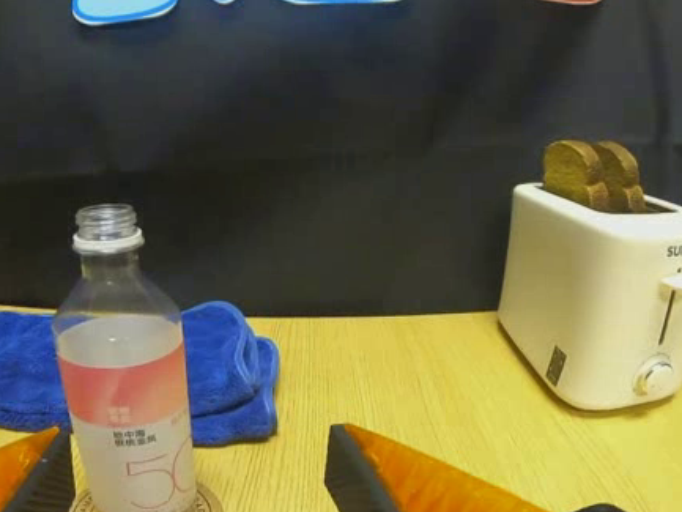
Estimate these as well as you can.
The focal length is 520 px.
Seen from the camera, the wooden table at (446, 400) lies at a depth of 368 millimeters.
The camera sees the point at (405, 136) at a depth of 476 millimeters.
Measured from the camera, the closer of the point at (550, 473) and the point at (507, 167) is the point at (550, 473).
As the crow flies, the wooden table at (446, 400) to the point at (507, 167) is 268 millimeters.
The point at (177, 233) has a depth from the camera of 492 millimeters.
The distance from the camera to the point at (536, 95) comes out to 469 millimeters.
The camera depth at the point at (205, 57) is 432 millimeters.
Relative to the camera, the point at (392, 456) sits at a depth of 131 millimeters.
